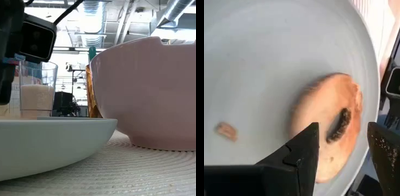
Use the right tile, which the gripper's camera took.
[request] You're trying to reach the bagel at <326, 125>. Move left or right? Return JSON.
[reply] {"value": "left"}
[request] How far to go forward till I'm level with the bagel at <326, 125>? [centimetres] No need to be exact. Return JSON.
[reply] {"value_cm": 4}
